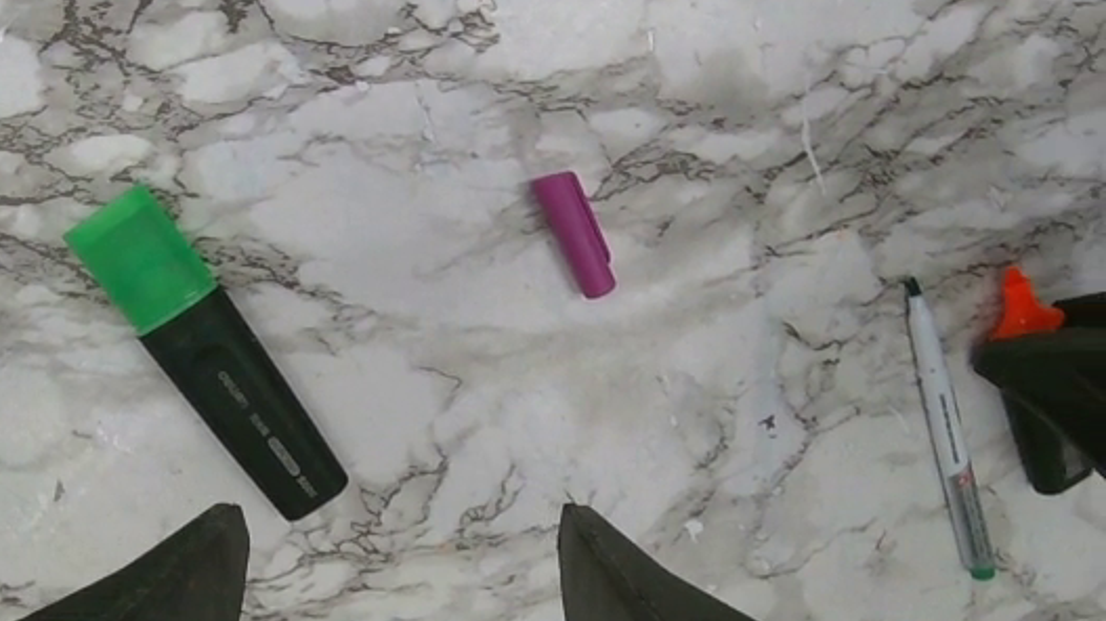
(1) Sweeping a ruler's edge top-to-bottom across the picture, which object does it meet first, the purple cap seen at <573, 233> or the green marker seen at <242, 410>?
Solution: the purple cap
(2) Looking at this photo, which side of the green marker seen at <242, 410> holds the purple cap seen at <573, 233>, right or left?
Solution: right
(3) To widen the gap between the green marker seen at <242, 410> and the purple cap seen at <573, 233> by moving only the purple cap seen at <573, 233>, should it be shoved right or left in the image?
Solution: right
